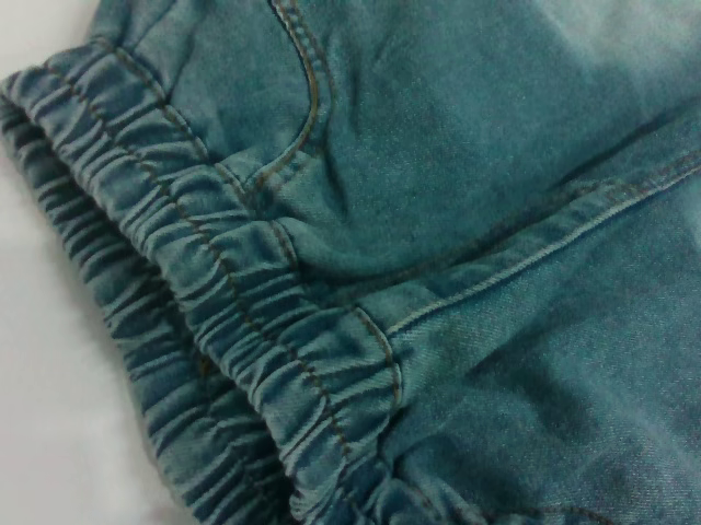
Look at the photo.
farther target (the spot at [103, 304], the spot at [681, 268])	The spot at [681, 268]
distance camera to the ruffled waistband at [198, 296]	19.4 cm
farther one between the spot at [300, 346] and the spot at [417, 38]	The spot at [417, 38]
